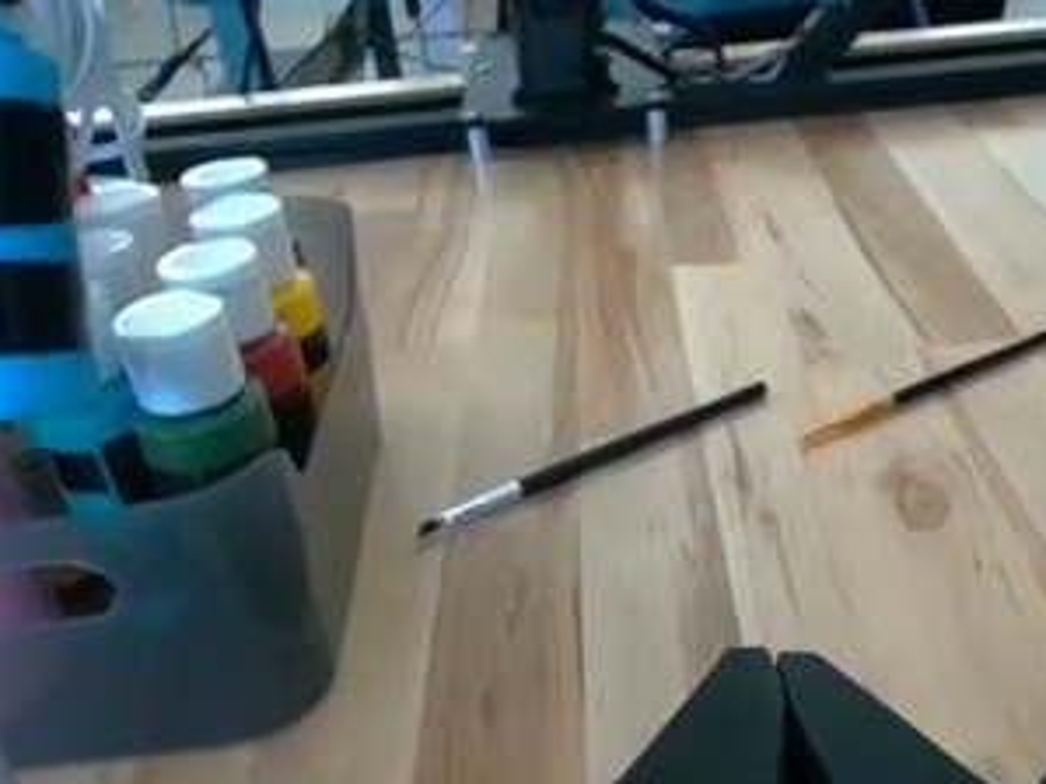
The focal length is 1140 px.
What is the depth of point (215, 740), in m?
0.30
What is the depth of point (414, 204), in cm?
62.9
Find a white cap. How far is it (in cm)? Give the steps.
Location: (169, 327)
Edges: (159, 292), (197, 412)
Apparent size = sqrt((197 - 159)^2 + (412 - 292)^2) = 126 px
Physical size ≈ 3.2 cm
Distance = focal length * physical size / apparent size = 1140 * 3.2 / 126 = 29.0 cm
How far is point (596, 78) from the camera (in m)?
0.69
